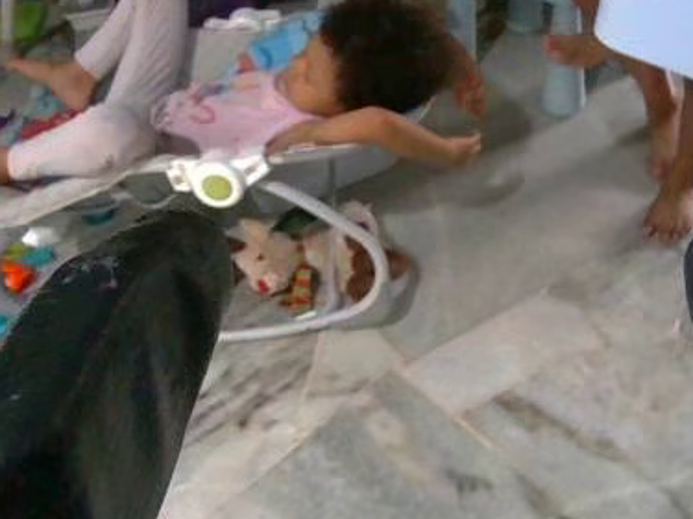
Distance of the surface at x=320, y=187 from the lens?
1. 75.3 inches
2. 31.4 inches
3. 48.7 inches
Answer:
3
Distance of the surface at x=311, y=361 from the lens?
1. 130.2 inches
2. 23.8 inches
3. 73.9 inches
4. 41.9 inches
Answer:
4
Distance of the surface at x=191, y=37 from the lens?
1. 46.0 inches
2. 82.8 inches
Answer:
1
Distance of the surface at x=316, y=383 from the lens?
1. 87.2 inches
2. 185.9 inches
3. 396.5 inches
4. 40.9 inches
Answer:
4
